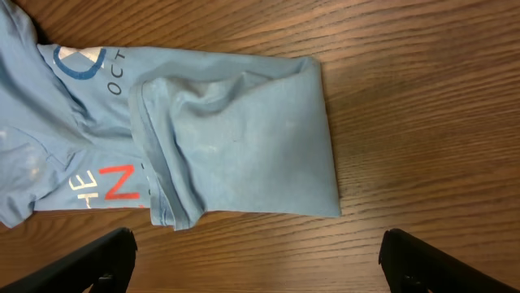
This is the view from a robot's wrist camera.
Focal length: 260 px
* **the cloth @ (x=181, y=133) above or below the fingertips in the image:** Above.
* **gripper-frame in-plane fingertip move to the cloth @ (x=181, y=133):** Left 7.2 centimeters, then down 2.0 centimeters.
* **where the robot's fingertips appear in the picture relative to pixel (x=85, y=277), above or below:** Above.
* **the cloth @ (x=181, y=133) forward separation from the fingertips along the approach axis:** 15.6 centimeters.
